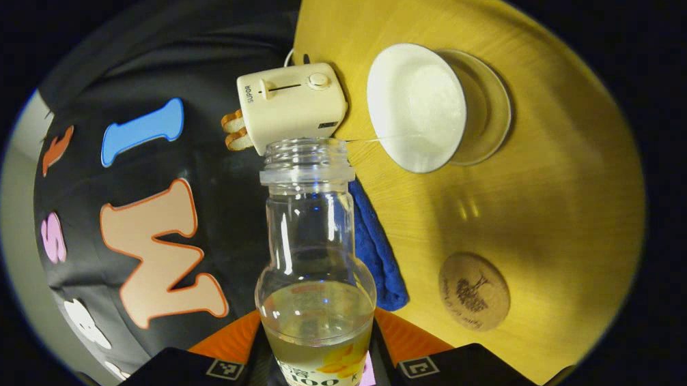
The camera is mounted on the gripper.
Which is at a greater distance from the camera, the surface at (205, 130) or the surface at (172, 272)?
surface at (205, 130)
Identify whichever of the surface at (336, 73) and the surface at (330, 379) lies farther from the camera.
surface at (336, 73)
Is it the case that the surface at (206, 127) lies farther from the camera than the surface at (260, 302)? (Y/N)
Y
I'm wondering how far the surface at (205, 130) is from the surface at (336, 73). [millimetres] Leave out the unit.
353
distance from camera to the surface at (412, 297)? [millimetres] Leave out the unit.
286
